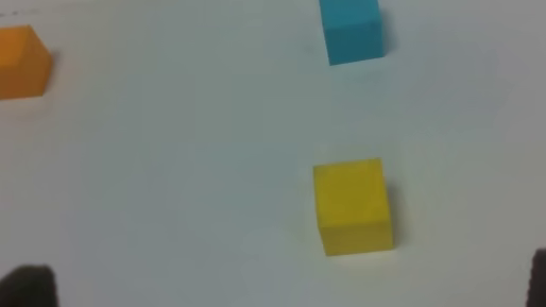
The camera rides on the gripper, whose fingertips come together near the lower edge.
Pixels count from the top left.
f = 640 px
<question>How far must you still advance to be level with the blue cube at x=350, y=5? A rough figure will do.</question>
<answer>33 centimeters</answer>
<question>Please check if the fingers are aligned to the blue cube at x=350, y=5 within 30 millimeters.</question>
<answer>no</answer>
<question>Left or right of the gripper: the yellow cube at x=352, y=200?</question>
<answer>right</answer>
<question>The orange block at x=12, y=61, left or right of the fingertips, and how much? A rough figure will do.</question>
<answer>left by 18 centimeters</answer>
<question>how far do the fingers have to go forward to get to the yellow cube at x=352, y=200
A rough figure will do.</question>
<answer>21 centimeters</answer>
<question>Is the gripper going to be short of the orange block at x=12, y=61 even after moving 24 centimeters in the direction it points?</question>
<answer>yes</answer>
